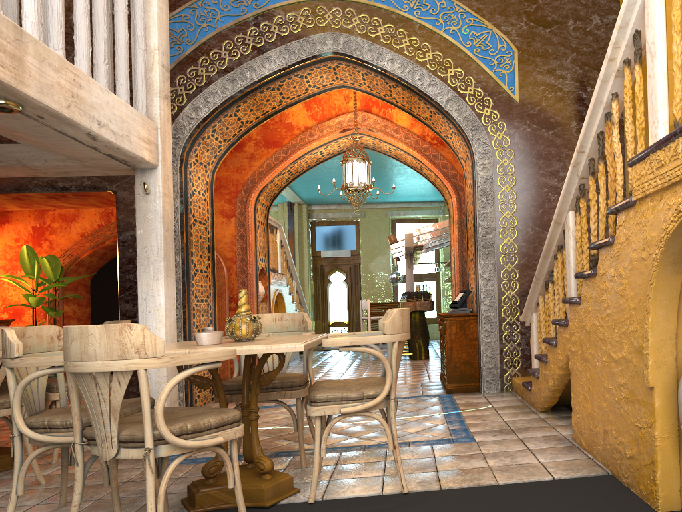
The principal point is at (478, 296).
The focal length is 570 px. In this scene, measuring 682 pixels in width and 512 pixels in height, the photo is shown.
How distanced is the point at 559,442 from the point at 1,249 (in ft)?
33.6

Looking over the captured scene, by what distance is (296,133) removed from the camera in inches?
402

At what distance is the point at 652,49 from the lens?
3132 millimetres

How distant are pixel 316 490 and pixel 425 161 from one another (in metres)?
7.66

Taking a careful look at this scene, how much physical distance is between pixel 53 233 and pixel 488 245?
778cm

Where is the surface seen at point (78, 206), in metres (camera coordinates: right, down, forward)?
(-5.39, -1.21, 7.63)

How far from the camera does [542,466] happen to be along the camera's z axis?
4031 millimetres

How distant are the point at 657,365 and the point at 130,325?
264 centimetres

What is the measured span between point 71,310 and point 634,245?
34.0 ft

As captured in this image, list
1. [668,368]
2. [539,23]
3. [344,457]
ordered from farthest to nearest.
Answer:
[539,23], [344,457], [668,368]

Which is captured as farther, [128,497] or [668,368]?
[128,497]

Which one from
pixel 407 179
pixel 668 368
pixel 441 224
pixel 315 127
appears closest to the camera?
pixel 668 368

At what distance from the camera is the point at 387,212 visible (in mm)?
18026

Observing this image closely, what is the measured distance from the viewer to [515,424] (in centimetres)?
541

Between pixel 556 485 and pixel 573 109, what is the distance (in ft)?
17.8

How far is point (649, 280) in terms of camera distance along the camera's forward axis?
3.07 metres

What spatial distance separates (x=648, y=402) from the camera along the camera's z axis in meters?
3.20

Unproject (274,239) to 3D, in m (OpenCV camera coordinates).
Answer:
(-4.38, -1.23, 12.13)

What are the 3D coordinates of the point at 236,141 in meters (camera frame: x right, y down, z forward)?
(-3.44, -2.20, 8.01)

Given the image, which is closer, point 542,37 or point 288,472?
point 288,472

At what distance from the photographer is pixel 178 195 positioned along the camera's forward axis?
269 inches

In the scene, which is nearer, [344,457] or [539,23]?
[344,457]

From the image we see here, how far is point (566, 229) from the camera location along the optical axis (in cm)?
490
